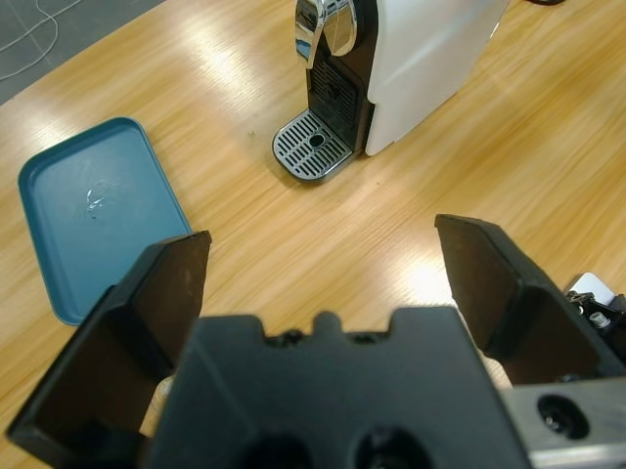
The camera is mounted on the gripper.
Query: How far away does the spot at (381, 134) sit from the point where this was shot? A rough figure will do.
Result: 34 cm
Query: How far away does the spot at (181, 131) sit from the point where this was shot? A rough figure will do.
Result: 39 cm
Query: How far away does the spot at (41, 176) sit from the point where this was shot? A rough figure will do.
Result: 37 cm
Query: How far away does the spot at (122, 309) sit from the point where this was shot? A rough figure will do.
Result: 7 cm
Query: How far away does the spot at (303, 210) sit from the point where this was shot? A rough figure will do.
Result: 36 cm
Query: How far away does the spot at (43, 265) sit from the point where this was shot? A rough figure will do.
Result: 33 cm
